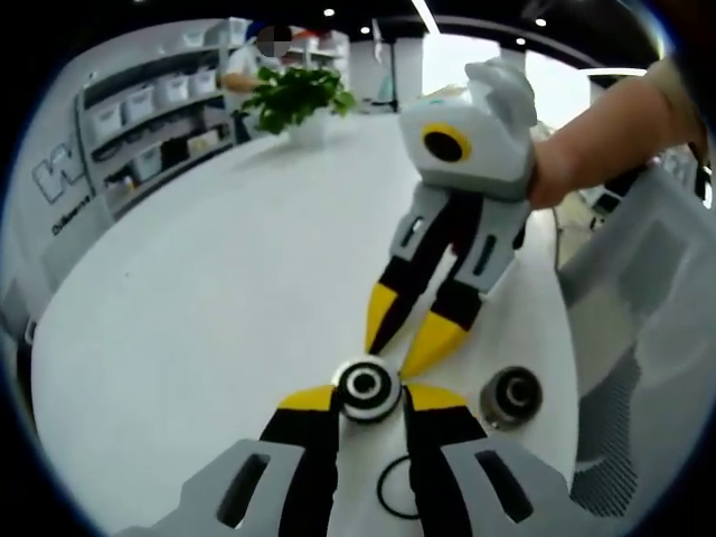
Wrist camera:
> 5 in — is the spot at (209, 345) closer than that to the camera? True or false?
False
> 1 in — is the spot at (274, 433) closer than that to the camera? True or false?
False
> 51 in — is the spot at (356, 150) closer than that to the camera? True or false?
True
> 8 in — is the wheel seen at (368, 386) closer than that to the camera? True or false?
True
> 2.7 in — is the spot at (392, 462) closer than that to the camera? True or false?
False
